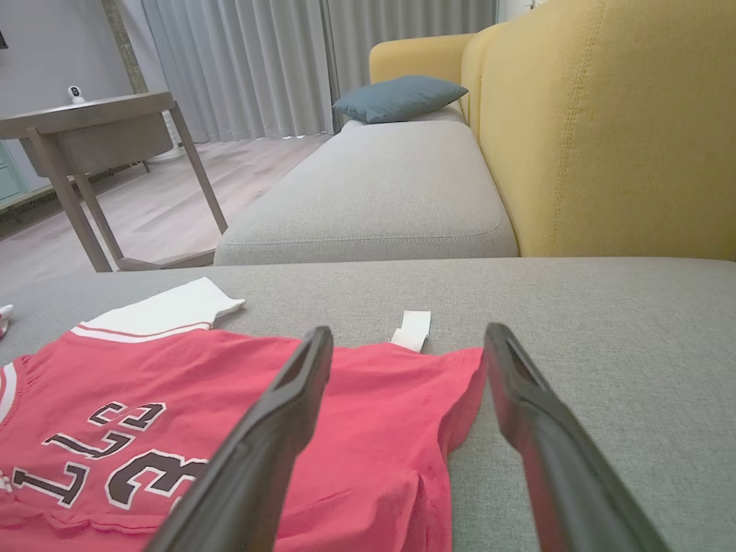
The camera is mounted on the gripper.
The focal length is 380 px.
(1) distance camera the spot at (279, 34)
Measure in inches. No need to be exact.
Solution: 137 inches from the camera.
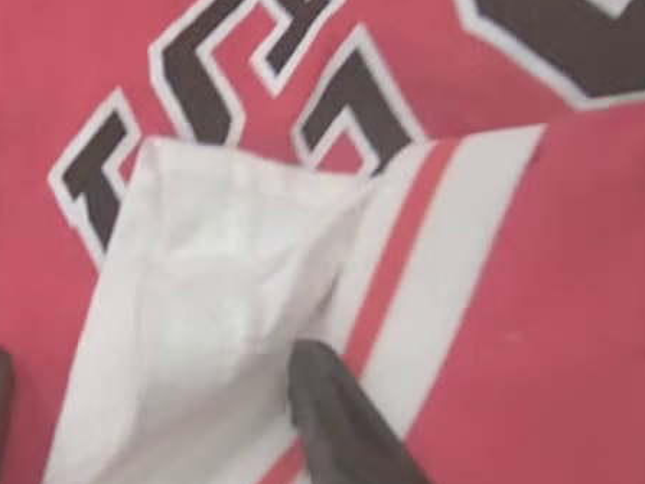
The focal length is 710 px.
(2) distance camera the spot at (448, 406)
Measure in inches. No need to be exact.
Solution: 4 inches from the camera.
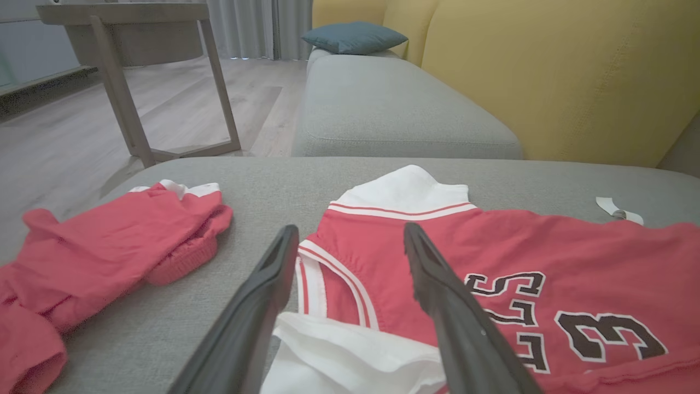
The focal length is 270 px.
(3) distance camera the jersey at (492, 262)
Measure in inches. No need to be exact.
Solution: 9 inches from the camera.
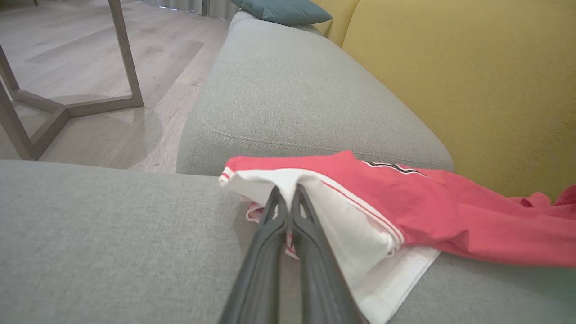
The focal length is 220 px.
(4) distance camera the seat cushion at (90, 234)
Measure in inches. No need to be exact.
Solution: 6 inches from the camera.
